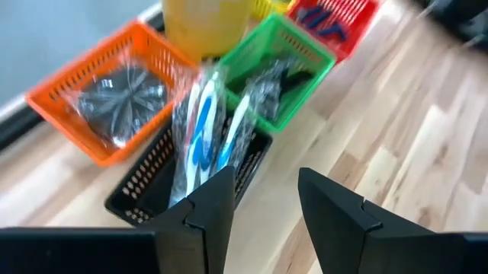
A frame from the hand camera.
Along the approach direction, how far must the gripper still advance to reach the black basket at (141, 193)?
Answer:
I'd say 14.6 centimetres.
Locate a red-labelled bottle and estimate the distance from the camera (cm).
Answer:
The camera can't see the red-labelled bottle from here.
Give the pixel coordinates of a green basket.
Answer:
(301, 61)
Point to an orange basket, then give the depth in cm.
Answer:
(57, 103), 26.6 centimetres
